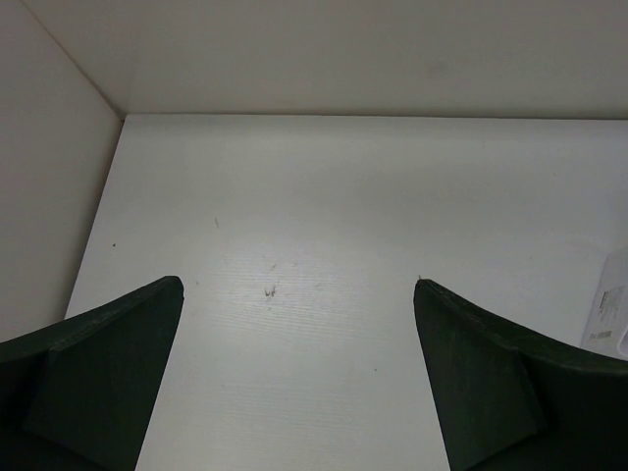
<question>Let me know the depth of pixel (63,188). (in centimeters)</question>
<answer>54.2 centimeters</answer>
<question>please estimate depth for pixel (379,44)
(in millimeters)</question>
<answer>466 millimeters</answer>
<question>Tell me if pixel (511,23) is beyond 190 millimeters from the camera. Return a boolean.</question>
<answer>True</answer>
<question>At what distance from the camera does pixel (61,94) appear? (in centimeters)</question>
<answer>52.3 centimeters</answer>
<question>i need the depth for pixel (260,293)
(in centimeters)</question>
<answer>50.8 centimeters</answer>
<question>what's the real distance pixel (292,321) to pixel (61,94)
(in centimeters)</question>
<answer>44.4 centimeters</answer>
